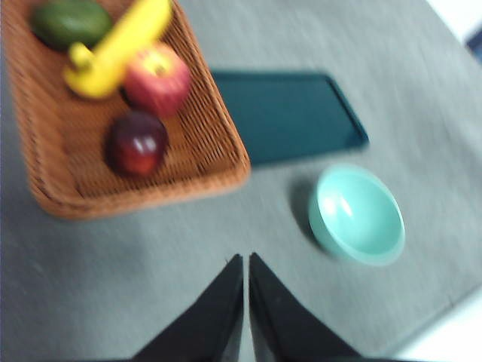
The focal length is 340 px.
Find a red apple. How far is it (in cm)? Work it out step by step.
Pixel: (158, 75)
Edges: (136, 105), (179, 57)
Size in pixels = sqrt((179 - 136)^2 + (105 - 57)^2) = 64 px
Real size ≈ 6.9 cm
Depth = focal length * real size / size in pixels = 340 * 6.9 / 64 = 36.7 cm
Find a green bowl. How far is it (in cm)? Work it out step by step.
Pixel: (354, 211)
Edges: (309, 201), (404, 226)
Size in pixels = sqrt((404 - 309)^2 + (226 - 201)^2) = 98 px
Real size ≈ 12.3 cm
Depth = focal length * real size / size in pixels = 340 * 12.3 / 98 = 42.7 cm
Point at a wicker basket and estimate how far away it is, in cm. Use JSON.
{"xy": [62, 126], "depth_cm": 35.3}
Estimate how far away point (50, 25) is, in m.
0.366
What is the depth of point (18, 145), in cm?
33.6
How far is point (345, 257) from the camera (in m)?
0.397
